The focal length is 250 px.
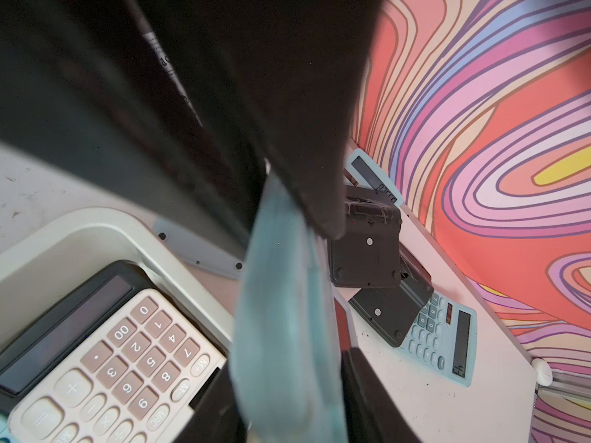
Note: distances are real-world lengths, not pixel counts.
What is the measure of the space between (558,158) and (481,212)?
0.127 meters

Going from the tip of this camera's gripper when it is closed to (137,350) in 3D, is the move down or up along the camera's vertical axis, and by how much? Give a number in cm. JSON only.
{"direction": "down", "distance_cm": 4.9}

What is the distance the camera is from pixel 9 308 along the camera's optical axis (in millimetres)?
158

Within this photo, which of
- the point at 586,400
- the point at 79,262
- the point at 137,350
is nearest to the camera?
the point at 79,262

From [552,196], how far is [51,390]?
0.595m

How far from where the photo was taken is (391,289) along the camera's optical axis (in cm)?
38.0

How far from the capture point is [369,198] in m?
0.369

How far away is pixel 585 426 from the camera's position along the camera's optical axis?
1.527ft

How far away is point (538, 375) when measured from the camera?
521 mm

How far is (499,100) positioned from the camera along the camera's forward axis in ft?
1.065

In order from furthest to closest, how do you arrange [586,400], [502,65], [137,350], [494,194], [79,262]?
[586,400]
[494,194]
[502,65]
[137,350]
[79,262]

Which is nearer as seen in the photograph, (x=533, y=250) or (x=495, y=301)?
(x=533, y=250)

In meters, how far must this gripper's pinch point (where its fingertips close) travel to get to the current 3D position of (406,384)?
0.378

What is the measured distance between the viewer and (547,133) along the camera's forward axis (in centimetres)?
31.5

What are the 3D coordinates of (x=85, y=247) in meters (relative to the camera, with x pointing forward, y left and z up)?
(0.176, 0.146, -0.017)

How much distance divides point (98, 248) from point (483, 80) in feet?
1.510

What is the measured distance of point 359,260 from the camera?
1.127 ft

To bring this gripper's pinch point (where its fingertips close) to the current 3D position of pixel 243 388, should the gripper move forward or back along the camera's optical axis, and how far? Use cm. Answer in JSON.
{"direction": "back", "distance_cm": 3.6}

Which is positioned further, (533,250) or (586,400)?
(586,400)

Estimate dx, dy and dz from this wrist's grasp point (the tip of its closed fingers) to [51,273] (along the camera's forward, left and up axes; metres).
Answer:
(0.070, 0.162, 0.019)

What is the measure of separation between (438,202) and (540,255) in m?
0.177

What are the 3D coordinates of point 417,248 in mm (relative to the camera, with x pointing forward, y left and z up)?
(466, -233, -48)

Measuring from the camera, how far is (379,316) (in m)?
0.366

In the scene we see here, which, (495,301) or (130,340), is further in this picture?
(495,301)

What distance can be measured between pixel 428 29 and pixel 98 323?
0.479 meters

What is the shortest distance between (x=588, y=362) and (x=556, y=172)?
40.9cm

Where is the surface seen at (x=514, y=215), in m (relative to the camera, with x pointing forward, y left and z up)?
(0.398, -0.359, 0.009)
